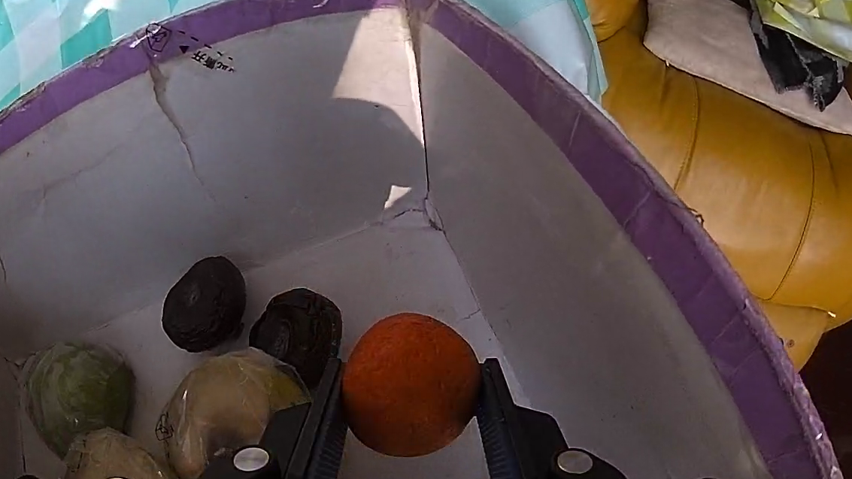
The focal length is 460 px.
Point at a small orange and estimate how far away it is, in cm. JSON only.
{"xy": [410, 380], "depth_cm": 10.1}
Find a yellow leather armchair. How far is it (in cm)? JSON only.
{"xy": [795, 183], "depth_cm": 49.1}
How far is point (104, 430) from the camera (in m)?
0.138
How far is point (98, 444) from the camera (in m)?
0.132
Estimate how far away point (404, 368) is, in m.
0.102
